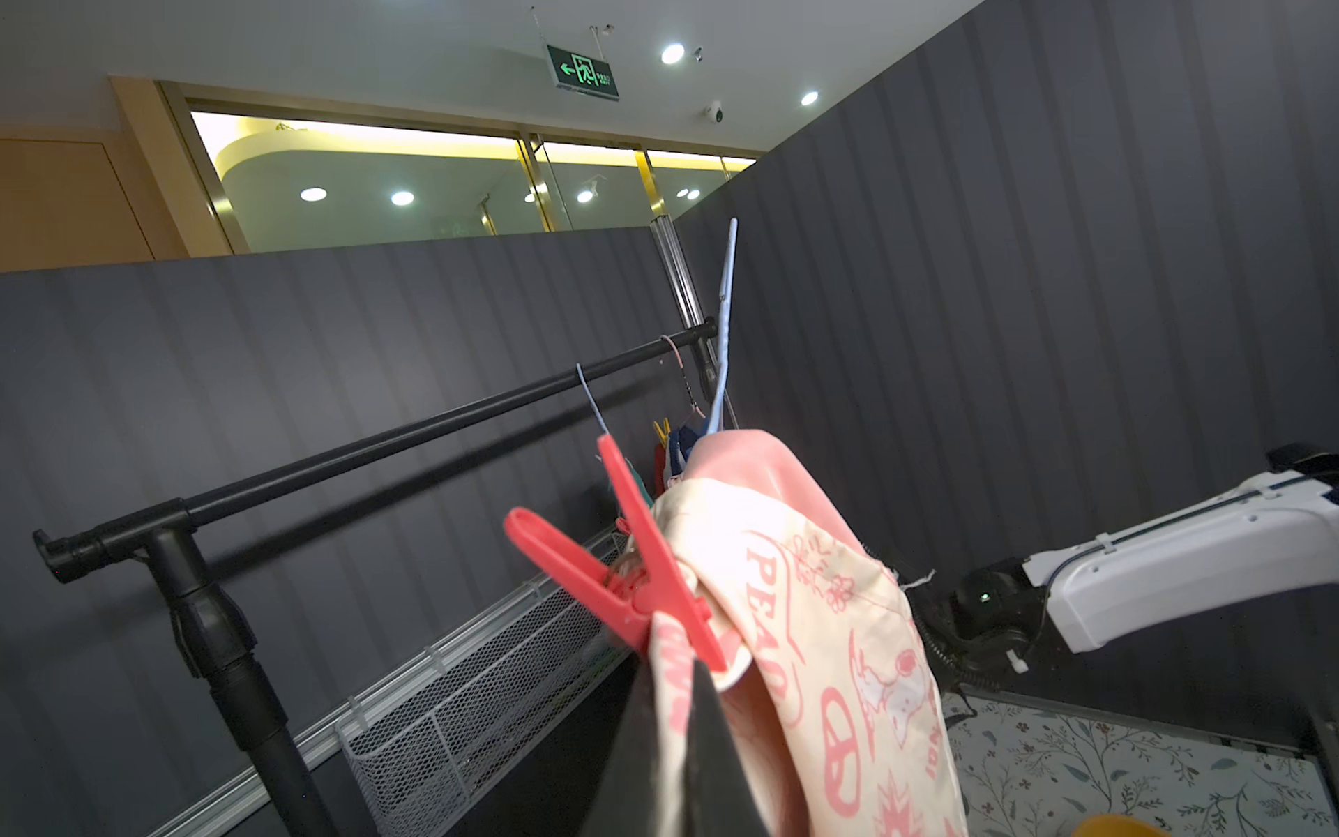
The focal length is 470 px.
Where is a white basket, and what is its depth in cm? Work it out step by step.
Pixel: (434, 736)
Edges: (422, 658), (519, 759)
Span in the image = √((519 − 422)² + (759 − 658)²) = 140 px
Actual span ≈ 15.8 cm
Distance from the camera = focal length × actual span ÷ span in the image = 470 × 15.8 ÷ 140 = 53.0 cm
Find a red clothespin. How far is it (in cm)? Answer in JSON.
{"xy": [625, 602], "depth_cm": 10.1}
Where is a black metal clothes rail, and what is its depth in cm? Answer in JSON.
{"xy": [150, 536], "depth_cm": 28.6}
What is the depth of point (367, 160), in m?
2.131
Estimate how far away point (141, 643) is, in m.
0.417
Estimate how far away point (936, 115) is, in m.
0.644
